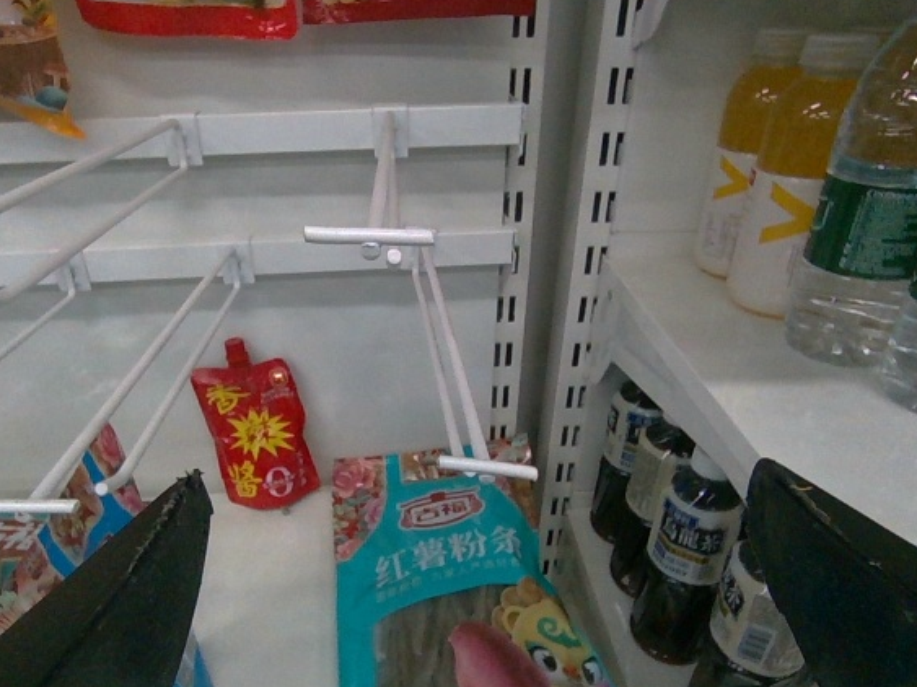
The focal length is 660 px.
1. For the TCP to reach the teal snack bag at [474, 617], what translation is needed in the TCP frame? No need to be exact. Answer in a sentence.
It needs 4 cm right, 34 cm down and 25 cm forward.
